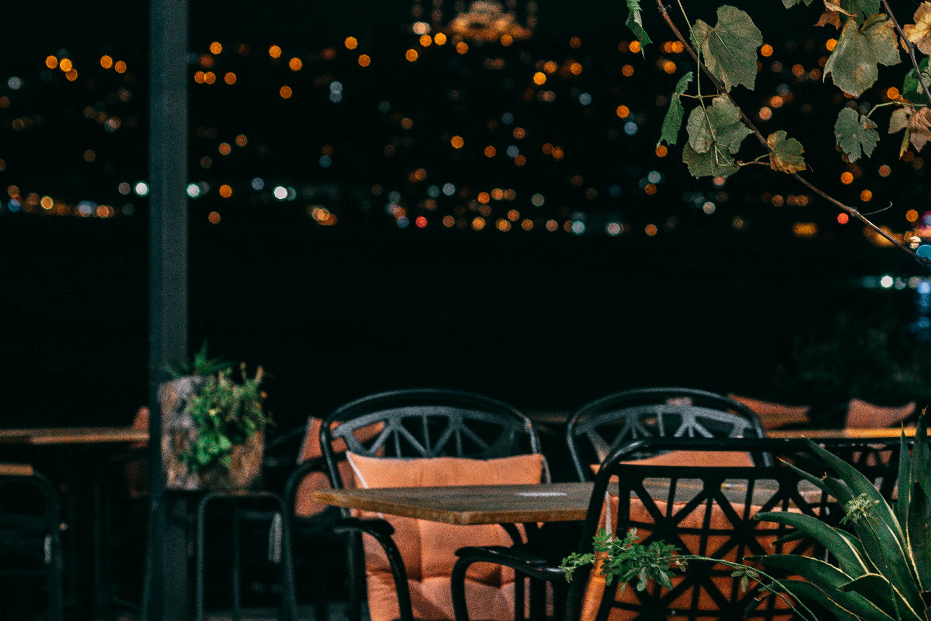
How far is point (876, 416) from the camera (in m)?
8.484
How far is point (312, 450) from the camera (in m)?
7.523
